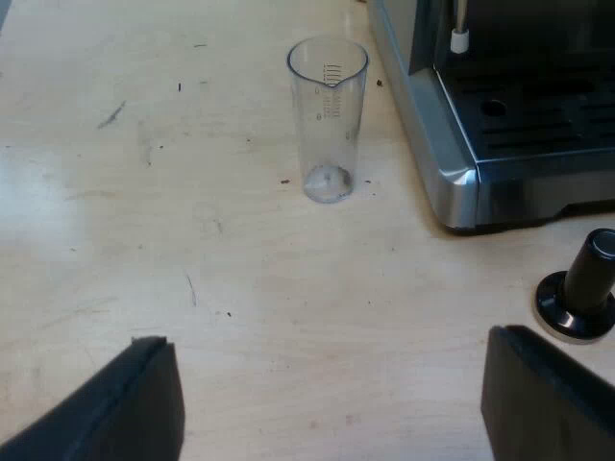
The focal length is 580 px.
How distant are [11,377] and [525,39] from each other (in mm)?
425

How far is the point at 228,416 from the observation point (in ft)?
1.106

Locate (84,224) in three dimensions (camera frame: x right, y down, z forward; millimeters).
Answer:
(-171, -15, 434)

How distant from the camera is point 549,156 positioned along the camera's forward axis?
0.390 meters

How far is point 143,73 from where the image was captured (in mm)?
553

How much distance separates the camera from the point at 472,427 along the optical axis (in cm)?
33.0

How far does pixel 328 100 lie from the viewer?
36.0cm

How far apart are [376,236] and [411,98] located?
0.369 feet

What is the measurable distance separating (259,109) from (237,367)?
0.250m

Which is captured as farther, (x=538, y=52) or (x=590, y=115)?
(x=538, y=52)

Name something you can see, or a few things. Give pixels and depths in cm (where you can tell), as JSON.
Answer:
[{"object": "clear measuring glass", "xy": [328, 120]}, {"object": "black knob", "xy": [581, 298], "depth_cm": 34.9}]

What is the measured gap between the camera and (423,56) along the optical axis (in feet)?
1.469

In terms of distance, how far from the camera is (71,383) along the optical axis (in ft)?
1.159

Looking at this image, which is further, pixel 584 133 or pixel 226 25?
pixel 226 25

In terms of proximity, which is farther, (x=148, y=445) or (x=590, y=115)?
(x=590, y=115)

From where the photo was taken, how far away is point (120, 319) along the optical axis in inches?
15.00

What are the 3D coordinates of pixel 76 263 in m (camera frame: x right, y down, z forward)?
(-0.167, 0.013, 0.410)

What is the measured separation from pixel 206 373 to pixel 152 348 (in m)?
0.257
